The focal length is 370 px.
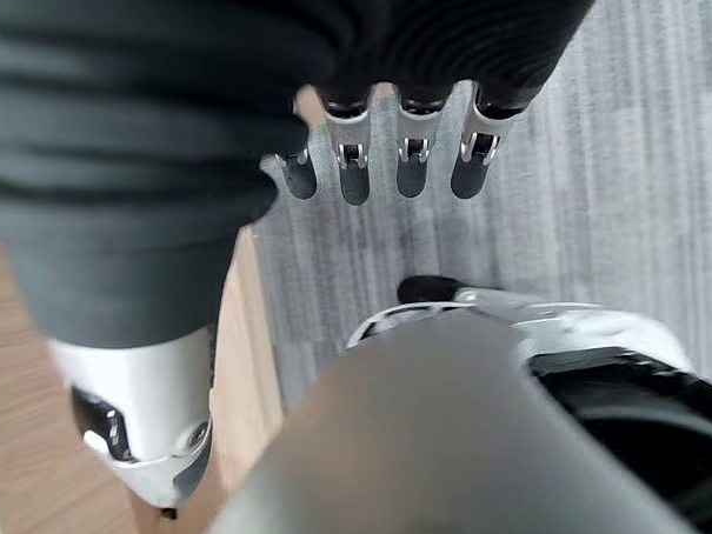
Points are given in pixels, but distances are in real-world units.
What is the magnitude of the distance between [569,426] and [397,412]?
0.051 metres

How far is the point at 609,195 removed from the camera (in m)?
0.503

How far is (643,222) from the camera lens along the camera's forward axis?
496mm

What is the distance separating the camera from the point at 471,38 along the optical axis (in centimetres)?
6.7

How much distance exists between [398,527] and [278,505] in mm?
34

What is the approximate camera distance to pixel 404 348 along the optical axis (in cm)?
14.8

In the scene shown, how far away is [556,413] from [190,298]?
4.47 inches

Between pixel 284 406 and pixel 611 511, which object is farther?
pixel 284 406

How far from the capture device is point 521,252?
53.4 cm

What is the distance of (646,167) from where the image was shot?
0.489 meters

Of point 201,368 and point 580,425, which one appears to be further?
point 580,425

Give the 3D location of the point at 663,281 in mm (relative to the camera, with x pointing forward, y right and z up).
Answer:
(497, 397, -20)

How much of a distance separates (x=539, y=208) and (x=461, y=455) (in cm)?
49.9

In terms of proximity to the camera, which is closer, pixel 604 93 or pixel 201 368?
pixel 201 368

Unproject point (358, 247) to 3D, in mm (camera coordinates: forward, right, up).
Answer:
(590, 3, 31)

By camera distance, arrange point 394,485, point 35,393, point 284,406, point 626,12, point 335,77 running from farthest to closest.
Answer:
point 284,406, point 626,12, point 35,393, point 394,485, point 335,77

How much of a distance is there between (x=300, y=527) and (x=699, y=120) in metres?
0.626

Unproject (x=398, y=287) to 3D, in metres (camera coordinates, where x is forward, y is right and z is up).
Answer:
(0.578, 0.066, -0.032)

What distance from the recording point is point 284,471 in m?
0.106

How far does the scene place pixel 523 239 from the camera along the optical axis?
532mm

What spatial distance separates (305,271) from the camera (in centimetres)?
61.5

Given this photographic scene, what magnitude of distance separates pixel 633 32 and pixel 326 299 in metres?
0.535

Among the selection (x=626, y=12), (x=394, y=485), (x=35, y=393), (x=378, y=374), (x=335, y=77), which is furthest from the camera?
(x=626, y=12)
